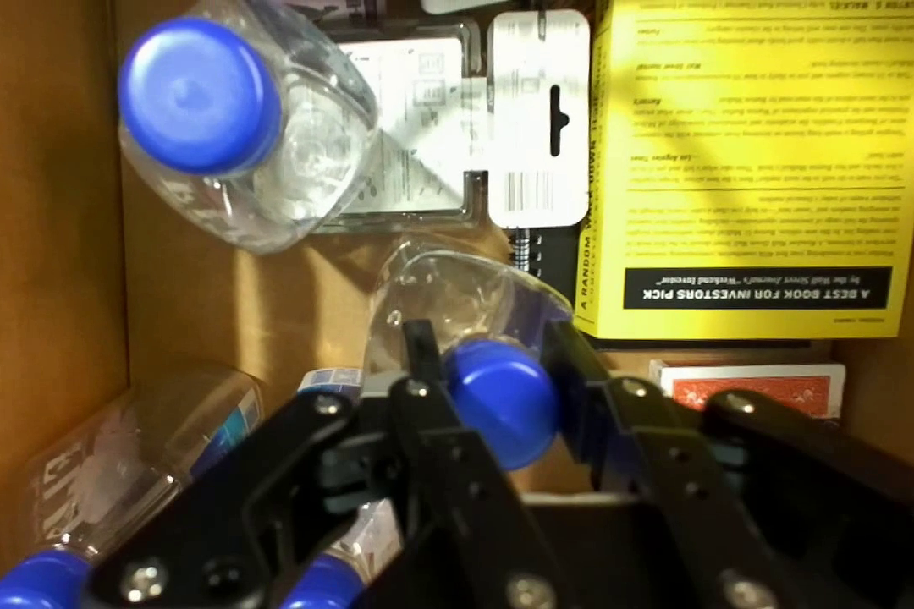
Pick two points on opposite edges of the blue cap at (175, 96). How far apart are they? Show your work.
Actual size ≈ 3.1 cm
Opposite edges: (118, 96), (278, 96)
Size in pixels = 278 − 118 = 160 px
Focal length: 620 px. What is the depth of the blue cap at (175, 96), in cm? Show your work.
Depth = focal length × actual size ÷ size in pixels = 620 × 3.1 ÷ 160 = 12.0 cm
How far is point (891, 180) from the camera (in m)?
0.274
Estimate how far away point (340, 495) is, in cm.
11.9
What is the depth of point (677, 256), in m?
0.283
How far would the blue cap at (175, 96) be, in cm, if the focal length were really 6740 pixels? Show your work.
Depth = focal length × actual size ÷ size in pixels = 6740 × 3.1 ÷ 160 = 130.6 cm
